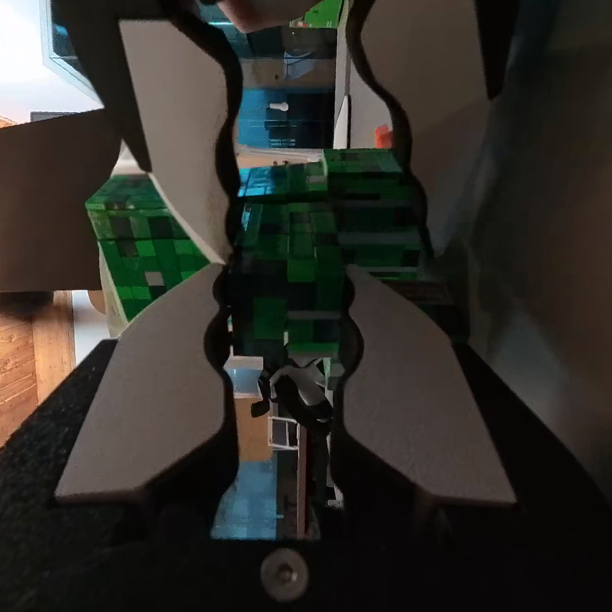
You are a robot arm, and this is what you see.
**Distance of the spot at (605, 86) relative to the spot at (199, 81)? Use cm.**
9.2

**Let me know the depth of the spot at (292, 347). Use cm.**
12.5

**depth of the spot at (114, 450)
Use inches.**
2.6

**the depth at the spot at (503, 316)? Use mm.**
123

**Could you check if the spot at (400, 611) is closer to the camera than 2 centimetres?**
nope

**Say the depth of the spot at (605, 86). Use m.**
0.085

